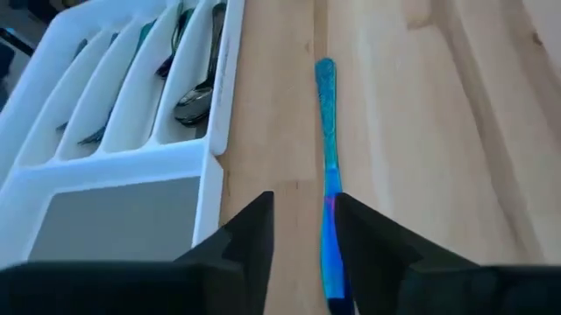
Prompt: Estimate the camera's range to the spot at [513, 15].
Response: 24.1 cm

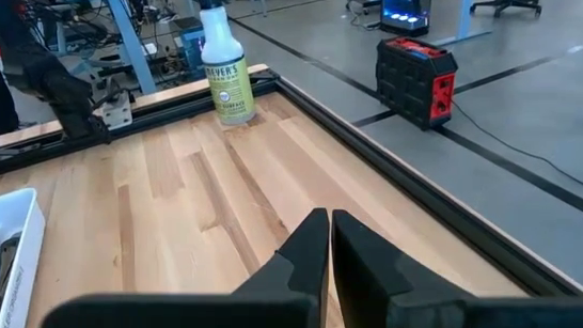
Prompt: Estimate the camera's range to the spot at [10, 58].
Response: 51.3 cm

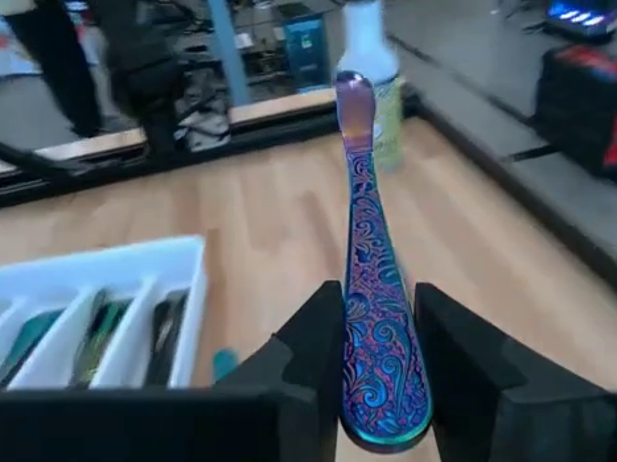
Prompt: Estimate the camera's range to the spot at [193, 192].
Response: 55.7 cm

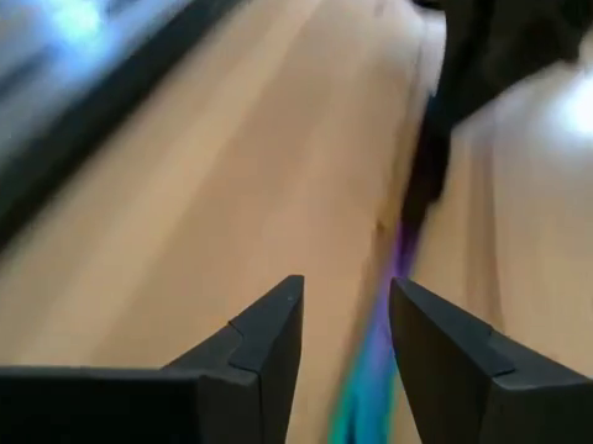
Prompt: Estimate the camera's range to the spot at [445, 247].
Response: 19.0 cm

